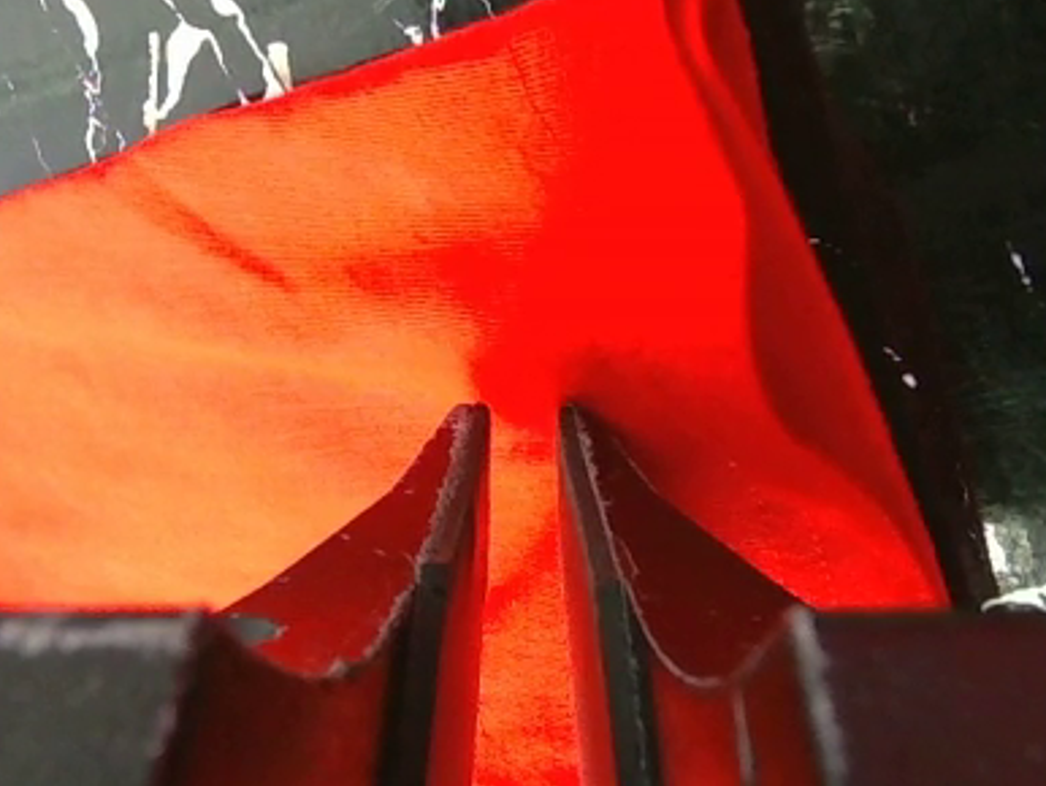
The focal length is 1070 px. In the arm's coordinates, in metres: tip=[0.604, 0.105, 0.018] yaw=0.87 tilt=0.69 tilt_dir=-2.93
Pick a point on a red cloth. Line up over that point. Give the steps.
Red cloth: at (134, 378)
Where the gripper would land: (530, 424)
Offset right in the picture ≈ -0.095 m
Offset up in the picture ≈ -0.024 m, ignoring height (the point only appears above the landing spot because of the viewpoint)
Picture right, in the arm's axes = (cos(yaw), sin(yaw)) = (cos(0.87), sin(0.87)) = (0.645, 0.764)
Picture up, in the arm's axes = (-sin(yaw), cos(yaw)) = (-0.764, 0.645)
Move = offset right × picture right + offset up × picture up = -0.095 × (0.645, 0.764) + (-0.024) × (-0.764, 0.645) = (-0.043, -0.088) m
Target = tip + move = (0.604, 0.105) + (-0.043, -0.088) = (0.561, 0.017) m
Distance to move = √((-0.043)² + (-0.088)²) = 0.098 m
Lined up to begin with (within 0.02 m)? 0.098 ≥ 0.02, so no
